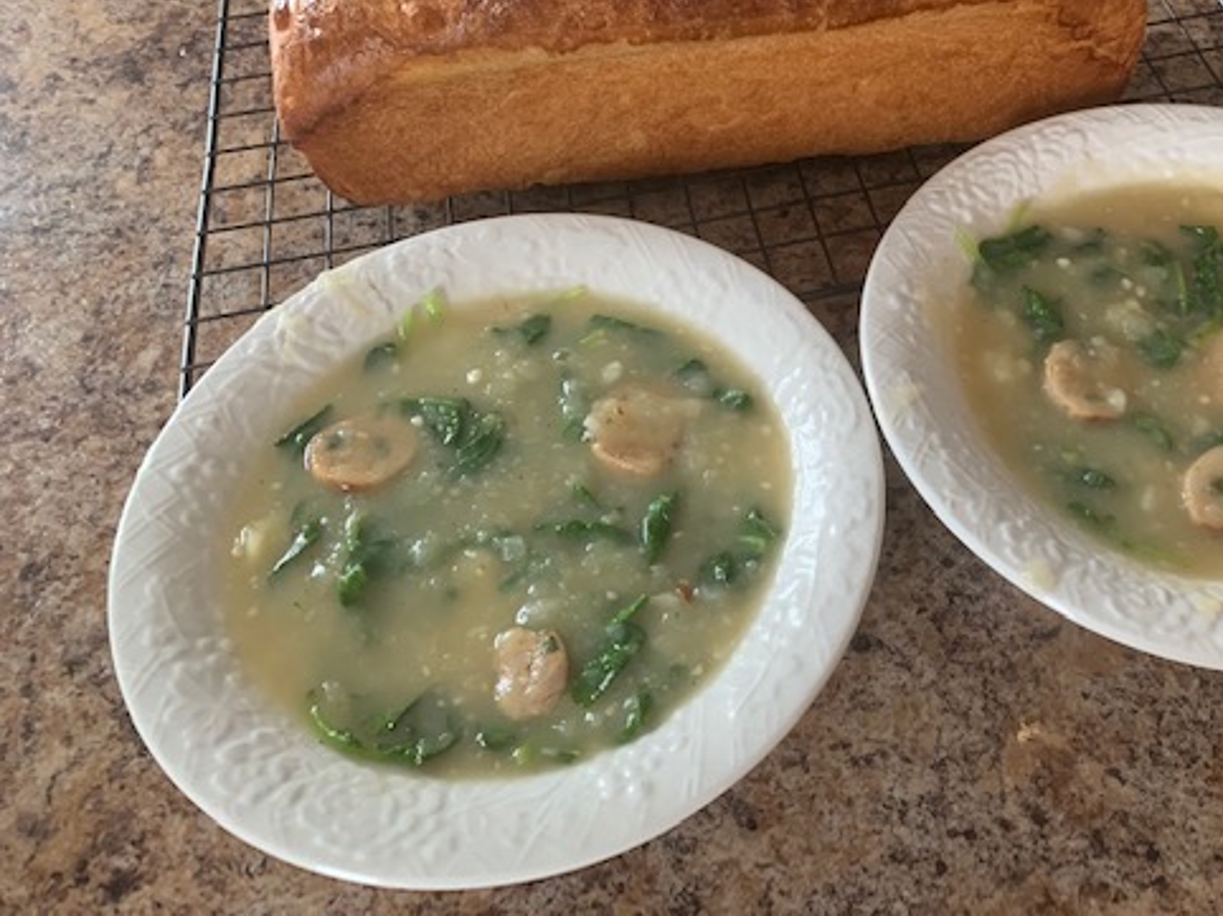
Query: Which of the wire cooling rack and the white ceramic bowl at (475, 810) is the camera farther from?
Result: the wire cooling rack
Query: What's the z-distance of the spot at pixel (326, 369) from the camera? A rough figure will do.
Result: approx. 65 centimetres
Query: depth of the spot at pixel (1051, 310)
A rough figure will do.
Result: approx. 68 centimetres
